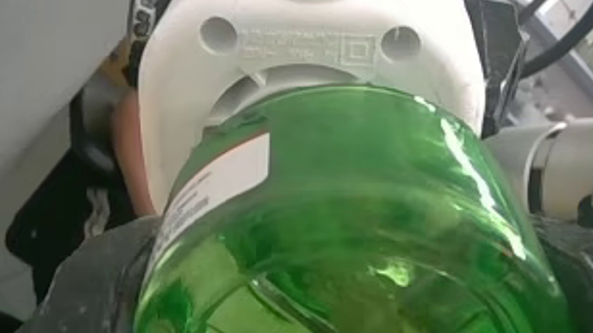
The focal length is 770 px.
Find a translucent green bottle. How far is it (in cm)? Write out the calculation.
Pixel: (355, 328)
Edge pixels: (139, 307), (565, 307)
Span in pixels = 565 - 139 = 426 px
Actual span ≈ 4.0 cm
Distance = focal length × actual span / span in pixels = 770 × 4.0 / 426 = 7.2 cm
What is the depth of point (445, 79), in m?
0.110
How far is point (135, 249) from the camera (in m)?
0.084
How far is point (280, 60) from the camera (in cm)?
11.0
